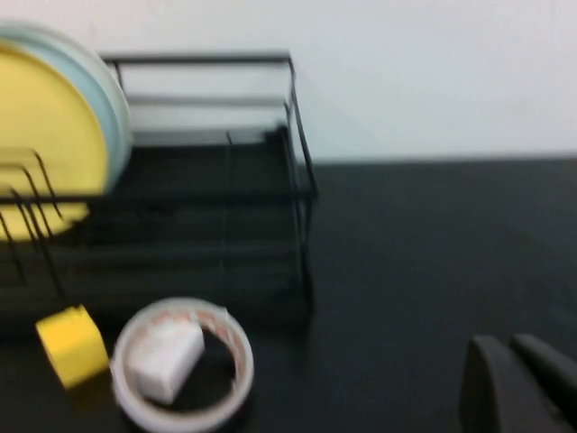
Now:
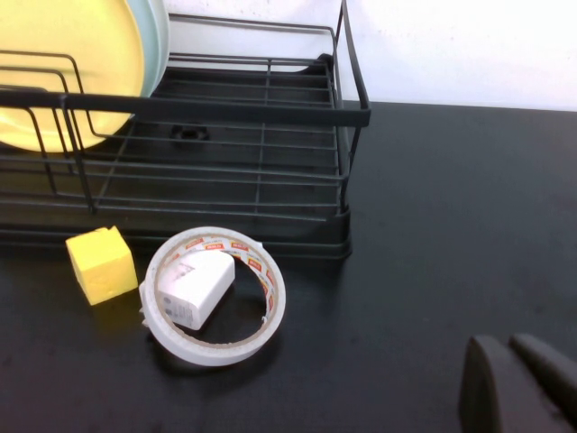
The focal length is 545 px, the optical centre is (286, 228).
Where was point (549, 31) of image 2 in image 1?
[483, 85]
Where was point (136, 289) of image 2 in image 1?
[107, 368]
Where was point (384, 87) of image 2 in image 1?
[338, 149]
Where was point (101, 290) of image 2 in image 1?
[73, 373]
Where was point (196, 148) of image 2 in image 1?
[162, 226]
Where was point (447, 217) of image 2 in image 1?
[404, 268]
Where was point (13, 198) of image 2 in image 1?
out of view
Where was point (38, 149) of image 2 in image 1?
[5, 240]
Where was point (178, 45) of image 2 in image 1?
[140, 127]
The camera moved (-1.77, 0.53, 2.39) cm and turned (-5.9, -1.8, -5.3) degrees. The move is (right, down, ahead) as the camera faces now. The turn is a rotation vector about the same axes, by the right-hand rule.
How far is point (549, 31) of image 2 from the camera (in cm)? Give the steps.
Match in image 1: (483, 85)
Lens distortion: small
Corrected for the turn = (483, 85) rotated by (5.9, 1.8, 5.3) degrees = (525, 42)
Parallax in x = 525 - 549 = -24 px
Pixels from centre = 525 - 286 = 239 px
Depth = (focal length * move right - pixels from centre * move ahead) / parallax = (545 * (-1.77) - 239 * 2.39) / (-24) = (-964.65 - 571.21) / (-24) = -1535.86 / (-24) = 64.0 cm
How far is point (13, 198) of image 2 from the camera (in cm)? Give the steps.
Match in image 1: out of view, so can't triangulate
Depth by eye ≈ 45.3 cm
